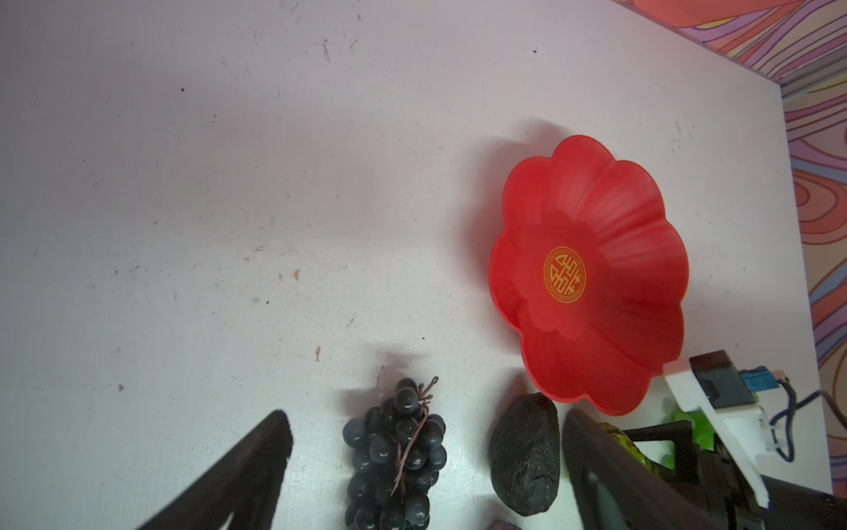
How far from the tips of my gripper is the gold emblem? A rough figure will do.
293mm

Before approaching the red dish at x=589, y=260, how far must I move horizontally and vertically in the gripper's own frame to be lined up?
Right: 198mm, then down: 69mm

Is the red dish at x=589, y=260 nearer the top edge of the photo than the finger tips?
Yes

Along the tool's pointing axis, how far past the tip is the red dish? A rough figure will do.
250mm

